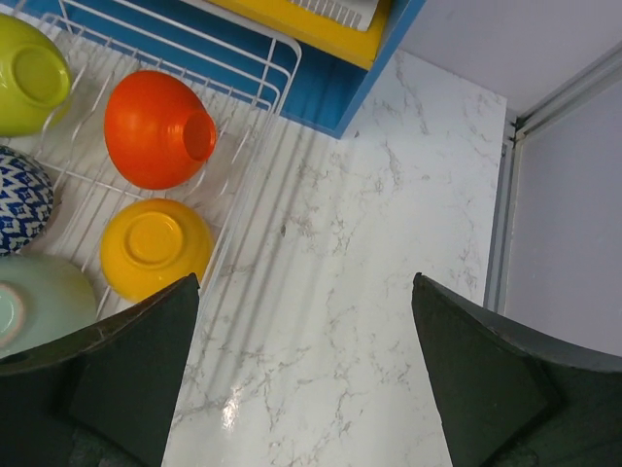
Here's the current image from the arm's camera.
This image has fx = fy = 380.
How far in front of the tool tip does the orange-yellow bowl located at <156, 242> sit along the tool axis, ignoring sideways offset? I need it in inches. Roughly 5.2 in.
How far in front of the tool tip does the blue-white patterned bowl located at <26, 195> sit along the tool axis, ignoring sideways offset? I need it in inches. Roughly 6.7 in.
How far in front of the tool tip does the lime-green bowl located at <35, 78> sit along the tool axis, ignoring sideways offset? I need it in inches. Roughly 9.4 in.
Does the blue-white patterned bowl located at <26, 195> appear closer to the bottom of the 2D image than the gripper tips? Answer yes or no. No.
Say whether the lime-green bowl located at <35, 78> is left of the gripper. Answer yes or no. yes
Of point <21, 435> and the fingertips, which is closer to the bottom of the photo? Point <21, 435> is nearer the bottom of the photo than the fingertips.
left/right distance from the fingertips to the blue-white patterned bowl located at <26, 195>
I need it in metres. About 0.253 m to the left.
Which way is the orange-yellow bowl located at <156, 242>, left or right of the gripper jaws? Looks like left.
